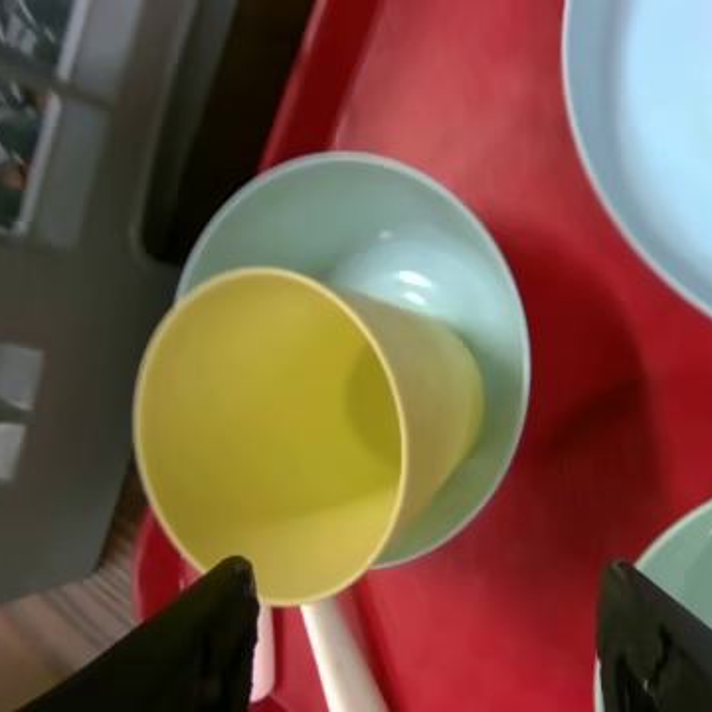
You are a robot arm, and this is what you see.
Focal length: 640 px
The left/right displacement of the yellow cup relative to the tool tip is 37mm left.
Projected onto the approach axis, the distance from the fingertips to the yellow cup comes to 107mm.
